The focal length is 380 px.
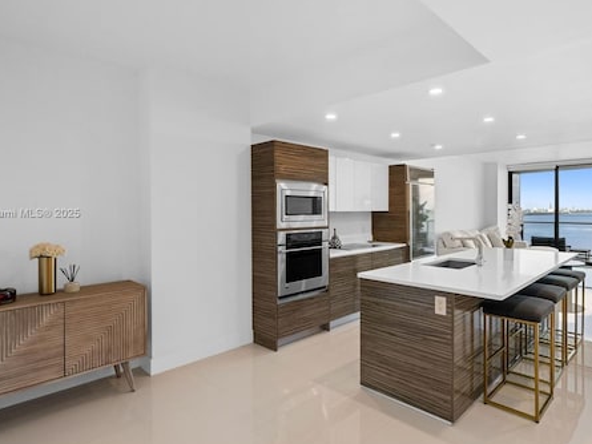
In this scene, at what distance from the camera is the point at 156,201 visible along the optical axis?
3337 millimetres

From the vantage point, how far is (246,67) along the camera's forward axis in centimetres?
323

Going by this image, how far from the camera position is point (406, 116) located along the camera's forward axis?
136 inches

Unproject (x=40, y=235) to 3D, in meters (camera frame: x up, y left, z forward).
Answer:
(-0.10, 1.89, 3.05)

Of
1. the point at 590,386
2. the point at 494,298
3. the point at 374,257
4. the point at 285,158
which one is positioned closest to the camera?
the point at 494,298

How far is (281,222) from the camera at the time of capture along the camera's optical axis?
374 centimetres

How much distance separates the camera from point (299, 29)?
2502mm

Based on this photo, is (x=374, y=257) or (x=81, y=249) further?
(x=374, y=257)

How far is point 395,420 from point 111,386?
2.26m

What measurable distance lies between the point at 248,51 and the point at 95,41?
42.8 inches

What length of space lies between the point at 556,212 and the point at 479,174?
2.02 m

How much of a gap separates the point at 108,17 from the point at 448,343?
303 centimetres

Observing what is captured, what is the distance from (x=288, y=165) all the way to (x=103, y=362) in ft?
7.31

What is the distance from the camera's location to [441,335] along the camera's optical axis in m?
2.41

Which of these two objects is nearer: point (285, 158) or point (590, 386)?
point (590, 386)

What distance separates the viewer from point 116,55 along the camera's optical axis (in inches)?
122

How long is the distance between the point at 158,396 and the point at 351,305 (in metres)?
2.32

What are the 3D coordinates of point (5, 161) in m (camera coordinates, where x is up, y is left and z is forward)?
(0.44, 2.04, 2.90)

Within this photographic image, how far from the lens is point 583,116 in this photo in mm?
3191

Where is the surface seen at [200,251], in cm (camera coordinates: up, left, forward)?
(-27, 87, 361)

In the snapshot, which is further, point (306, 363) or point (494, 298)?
point (306, 363)

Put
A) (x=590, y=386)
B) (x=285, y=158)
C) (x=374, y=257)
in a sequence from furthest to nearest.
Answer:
(x=374, y=257) > (x=285, y=158) > (x=590, y=386)

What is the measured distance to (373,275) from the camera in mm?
2797
